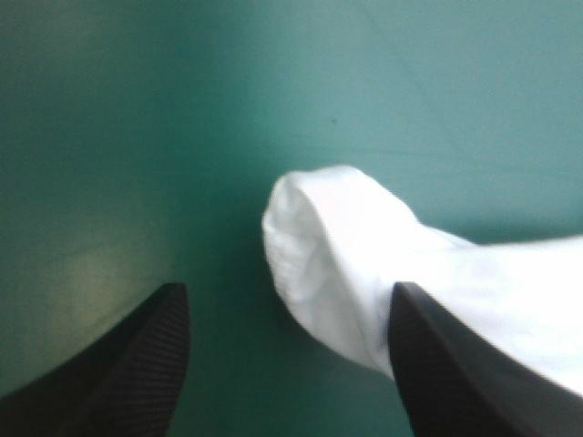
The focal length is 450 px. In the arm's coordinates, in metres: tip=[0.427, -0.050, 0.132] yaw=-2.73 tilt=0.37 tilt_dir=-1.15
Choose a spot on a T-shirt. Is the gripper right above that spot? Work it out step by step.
T-shirt: at (337, 247)
Going straight down, the gripper lands at: (293, 298)
Error right in the picture ≈ 0.013 m
Error up in the picture ≈ 0.017 m
Picture right, in the arm's axes = (cos(yaw), sin(yaw)) = (cos(-2.73), sin(-2.73)) = (-0.916, -0.400)
Picture up, in the arm's axes = (-sin(yaw), cos(yaw)) = (0.400, -0.916)
Move = error right · picture right + error up · picture up = 0.013 · (-0.916, -0.400) + 0.017 · (0.400, -0.916) = (-0.005, -0.021) m
Target = tip + move = (0.427, -0.050) + (-0.005, -0.021) = (0.422, -0.071) m
Length of the move = √((-0.005)² + (-0.021)²) = 0.022 m
Lined up (within 0.02 m)? 0.022 ≥ 0.02, so no
